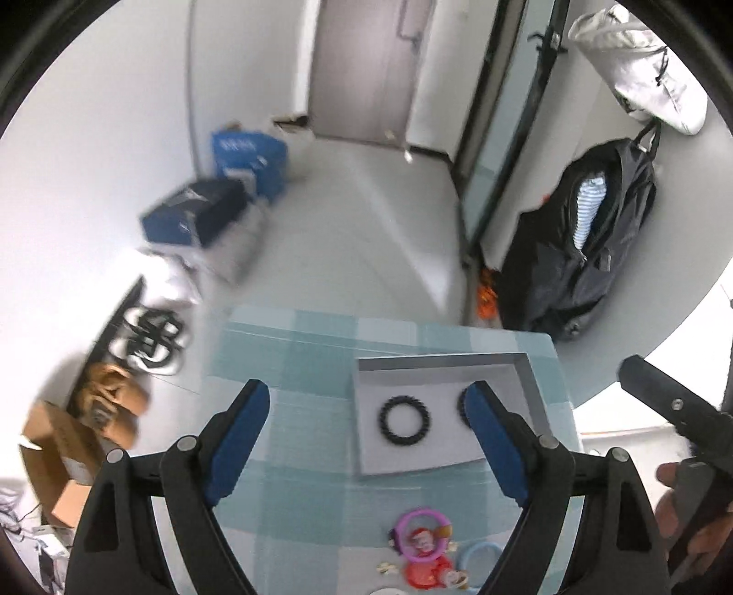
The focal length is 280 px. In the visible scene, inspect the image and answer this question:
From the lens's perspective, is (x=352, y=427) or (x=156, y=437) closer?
(x=352, y=427)

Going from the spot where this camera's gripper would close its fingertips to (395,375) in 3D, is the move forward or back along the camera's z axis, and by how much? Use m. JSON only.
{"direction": "forward", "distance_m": 0.134}

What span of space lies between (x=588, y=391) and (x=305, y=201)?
4.443 ft

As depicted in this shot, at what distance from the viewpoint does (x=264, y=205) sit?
115.5 centimetres

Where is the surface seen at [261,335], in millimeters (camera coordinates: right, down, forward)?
(-117, 27, 301)

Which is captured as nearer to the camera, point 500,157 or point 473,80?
point 500,157

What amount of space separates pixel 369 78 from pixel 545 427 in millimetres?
2401

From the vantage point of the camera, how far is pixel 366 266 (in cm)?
105.6

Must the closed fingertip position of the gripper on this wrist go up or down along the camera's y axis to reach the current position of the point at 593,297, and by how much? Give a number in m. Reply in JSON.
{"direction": "up", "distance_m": 0.061}

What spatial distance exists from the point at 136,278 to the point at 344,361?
2.964ft

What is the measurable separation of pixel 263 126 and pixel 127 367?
1271 millimetres

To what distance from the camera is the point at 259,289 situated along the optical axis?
35.33 inches

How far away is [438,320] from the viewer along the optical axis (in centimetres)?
93.9

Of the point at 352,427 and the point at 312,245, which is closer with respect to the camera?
the point at 352,427

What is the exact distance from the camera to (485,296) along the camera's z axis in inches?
35.76

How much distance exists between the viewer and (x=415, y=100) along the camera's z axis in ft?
5.680

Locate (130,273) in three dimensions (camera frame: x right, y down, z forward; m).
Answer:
(-0.801, -0.130, 0.707)

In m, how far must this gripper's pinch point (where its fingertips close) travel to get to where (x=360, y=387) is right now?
0.148

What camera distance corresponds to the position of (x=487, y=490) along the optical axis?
22.5cm

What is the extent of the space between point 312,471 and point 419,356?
14.2 centimetres

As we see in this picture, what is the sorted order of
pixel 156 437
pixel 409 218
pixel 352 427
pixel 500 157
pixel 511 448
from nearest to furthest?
pixel 511 448 < pixel 352 427 < pixel 156 437 < pixel 500 157 < pixel 409 218

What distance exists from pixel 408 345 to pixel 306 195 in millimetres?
1246

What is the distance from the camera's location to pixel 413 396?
278 millimetres

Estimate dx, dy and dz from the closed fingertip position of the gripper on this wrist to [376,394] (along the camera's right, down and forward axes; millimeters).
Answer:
(11, 48, 144)

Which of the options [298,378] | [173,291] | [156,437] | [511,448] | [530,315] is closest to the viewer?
[511,448]

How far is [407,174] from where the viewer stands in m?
1.718

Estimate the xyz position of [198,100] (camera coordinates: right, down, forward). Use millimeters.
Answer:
(-693, -874, 763)
